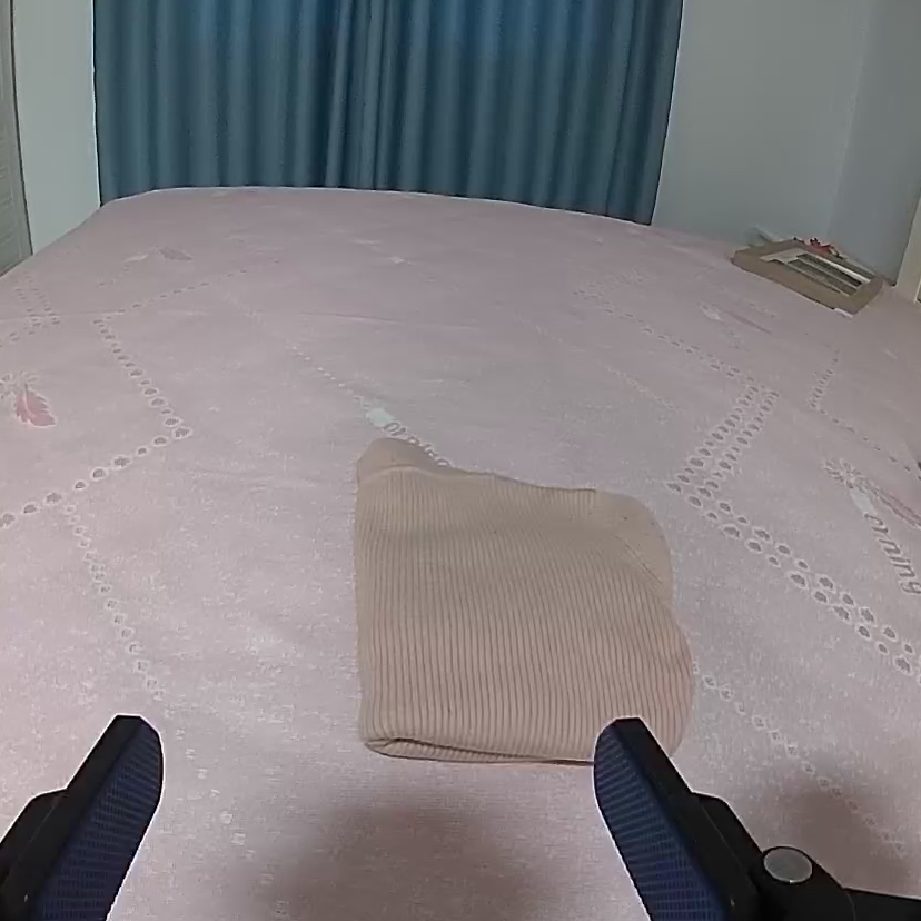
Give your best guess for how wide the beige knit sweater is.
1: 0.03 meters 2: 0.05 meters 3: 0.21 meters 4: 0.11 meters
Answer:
3: 0.21 meters
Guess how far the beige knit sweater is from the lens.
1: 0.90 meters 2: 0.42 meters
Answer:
2: 0.42 meters
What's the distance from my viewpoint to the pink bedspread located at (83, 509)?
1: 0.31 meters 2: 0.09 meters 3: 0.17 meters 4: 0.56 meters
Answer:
4: 0.56 meters
